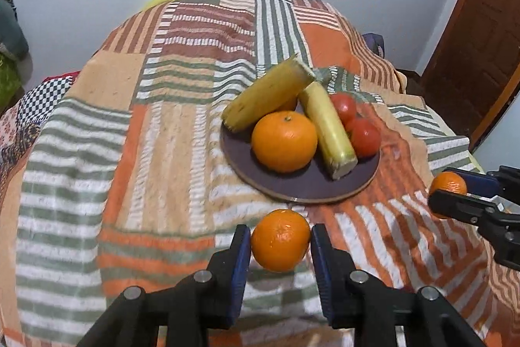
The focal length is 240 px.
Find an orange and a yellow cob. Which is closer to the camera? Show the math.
Orange: at (280, 238), depth ≈ 10.9 cm
Yellow cob: at (286, 78), depth ≈ 21.6 cm
Depths: 10.9 < 21.6
Closer to the camera: orange
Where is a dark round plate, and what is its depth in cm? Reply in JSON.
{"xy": [308, 185], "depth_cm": 24.3}
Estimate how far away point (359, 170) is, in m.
0.262
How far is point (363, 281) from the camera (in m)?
0.074
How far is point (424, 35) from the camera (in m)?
1.600
